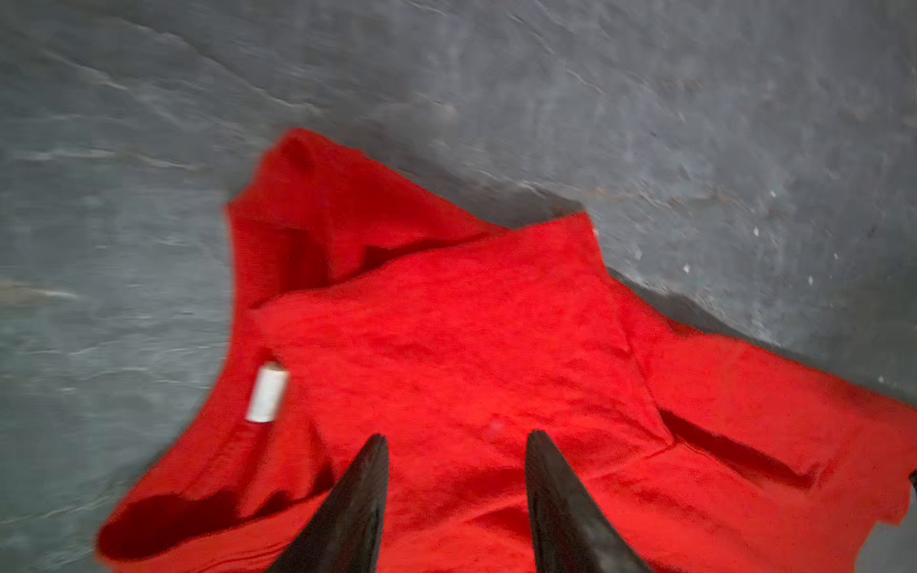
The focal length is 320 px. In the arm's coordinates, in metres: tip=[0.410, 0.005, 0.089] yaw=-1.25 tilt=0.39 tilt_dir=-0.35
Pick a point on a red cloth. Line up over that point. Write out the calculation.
Red cloth: pixel (453, 333)
Spot straight below the gripper: (420, 361)
Offset right in the image ~ 0.017 m
Offset up in the image ~ 0.013 m
Image right, in the arm's axes = (cos(yaw), sin(yaw)) = (cos(-1.25), sin(-1.25)) = (0.315, -0.949)
Image up, in the arm's axes = (-sin(yaw), cos(yaw)) = (0.949, 0.315)
Move = offset right * image right + offset up * image up = 0.017 * (0.315, -0.949) + 0.013 * (0.949, 0.315) = (0.018, -0.012) m
Goal = tip + move = (0.410, 0.005) + (0.018, -0.012) = (0.428, -0.007) m
Length of the move = sqrt(0.018**2 + (-0.012)**2) = 0.022 m
Lined up before the move (within 0.02 m)? 0.022 >= 0.02, so no
